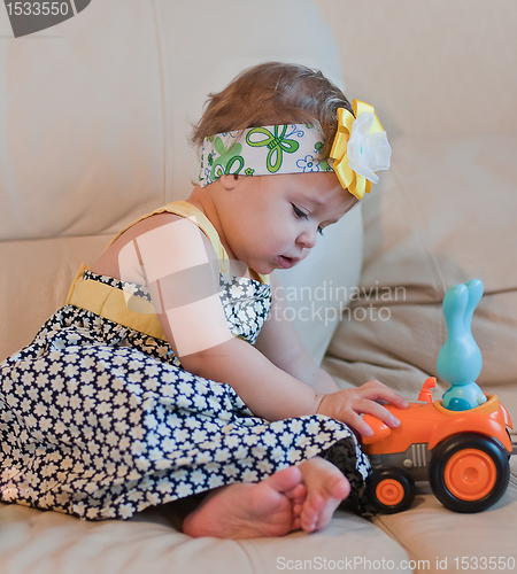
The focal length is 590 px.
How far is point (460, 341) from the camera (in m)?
0.799
